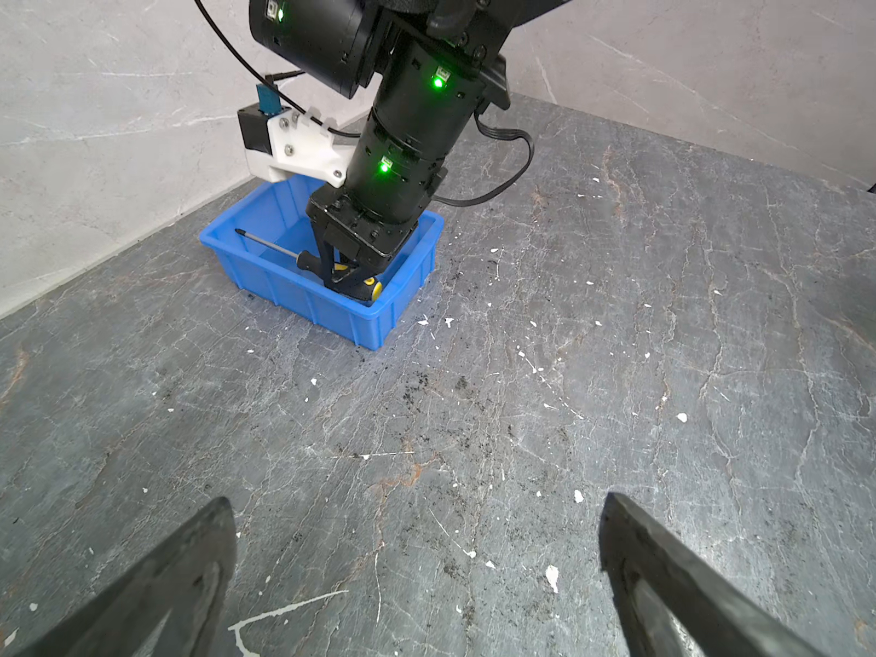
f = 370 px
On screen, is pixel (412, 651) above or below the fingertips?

Below.

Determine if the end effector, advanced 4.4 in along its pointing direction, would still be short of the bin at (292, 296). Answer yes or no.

Yes.

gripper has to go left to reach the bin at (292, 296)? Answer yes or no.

Yes.

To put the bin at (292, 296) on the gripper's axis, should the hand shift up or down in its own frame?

Down.

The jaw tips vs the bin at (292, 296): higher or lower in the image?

Lower.

